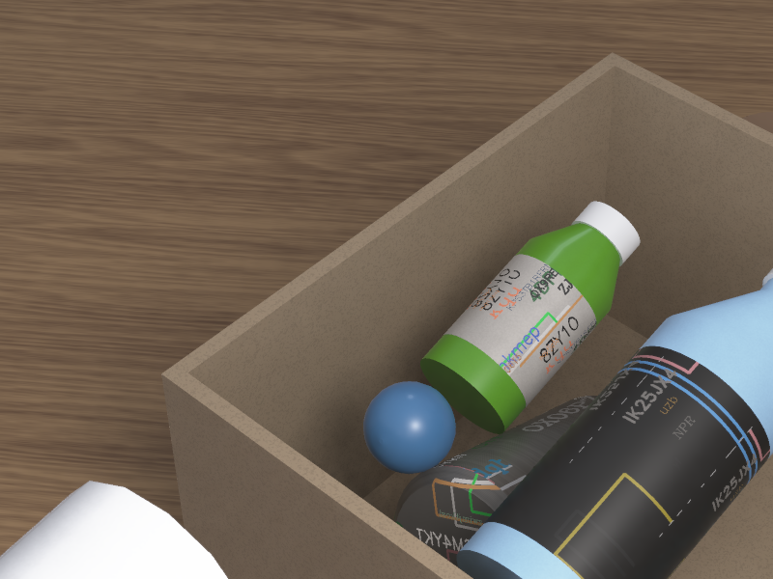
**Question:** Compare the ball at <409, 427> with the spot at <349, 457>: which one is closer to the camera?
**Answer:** Pretty sure it's the ball at <409, 427>.

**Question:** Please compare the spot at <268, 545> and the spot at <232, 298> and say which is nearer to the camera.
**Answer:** I'd say the spot at <268, 545>.

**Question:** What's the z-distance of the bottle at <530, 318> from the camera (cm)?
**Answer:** It's roughly 83.8 cm from the lens.

